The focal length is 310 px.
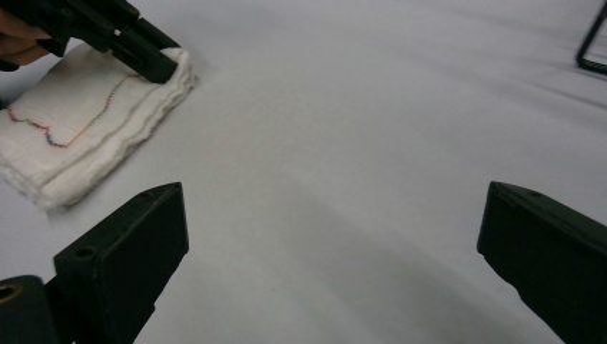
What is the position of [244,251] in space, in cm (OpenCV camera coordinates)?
(-2.8, 3.8, 14.9)

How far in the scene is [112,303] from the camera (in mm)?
61

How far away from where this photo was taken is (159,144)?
8.14 inches

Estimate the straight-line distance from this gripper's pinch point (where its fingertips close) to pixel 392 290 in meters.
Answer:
0.051

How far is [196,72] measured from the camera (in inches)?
9.80

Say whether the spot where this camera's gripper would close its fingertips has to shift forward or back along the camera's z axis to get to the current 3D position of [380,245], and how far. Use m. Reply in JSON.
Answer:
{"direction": "forward", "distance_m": 0.025}

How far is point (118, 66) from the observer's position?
0.244 metres

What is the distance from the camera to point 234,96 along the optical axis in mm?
220

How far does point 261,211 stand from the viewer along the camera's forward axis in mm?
160

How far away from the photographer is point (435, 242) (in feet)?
0.437

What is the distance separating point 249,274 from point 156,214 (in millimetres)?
74

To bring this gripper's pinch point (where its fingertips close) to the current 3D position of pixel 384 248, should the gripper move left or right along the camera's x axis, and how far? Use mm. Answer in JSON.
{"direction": "right", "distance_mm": 27}

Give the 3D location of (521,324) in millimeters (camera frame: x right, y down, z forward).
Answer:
(78, 55, 110)

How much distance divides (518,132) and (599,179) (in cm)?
3.8

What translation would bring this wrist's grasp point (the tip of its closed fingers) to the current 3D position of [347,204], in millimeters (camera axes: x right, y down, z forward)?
(13, 9, 40)

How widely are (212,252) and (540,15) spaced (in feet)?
0.833

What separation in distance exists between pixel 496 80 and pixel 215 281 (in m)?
0.188

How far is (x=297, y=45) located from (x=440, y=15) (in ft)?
0.355

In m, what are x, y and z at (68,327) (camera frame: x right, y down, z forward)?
(-0.045, 0.030, 0.059)

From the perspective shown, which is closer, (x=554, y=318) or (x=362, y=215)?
(x=554, y=318)

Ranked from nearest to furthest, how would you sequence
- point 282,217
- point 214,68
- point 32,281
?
1. point 32,281
2. point 282,217
3. point 214,68

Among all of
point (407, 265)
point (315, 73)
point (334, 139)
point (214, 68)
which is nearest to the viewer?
point (407, 265)

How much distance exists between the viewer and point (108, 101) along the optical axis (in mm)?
224

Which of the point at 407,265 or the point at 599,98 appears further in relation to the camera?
the point at 599,98

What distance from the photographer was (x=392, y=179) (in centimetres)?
15.5

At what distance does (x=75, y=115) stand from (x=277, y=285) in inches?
7.72

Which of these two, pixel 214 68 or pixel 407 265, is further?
pixel 214 68
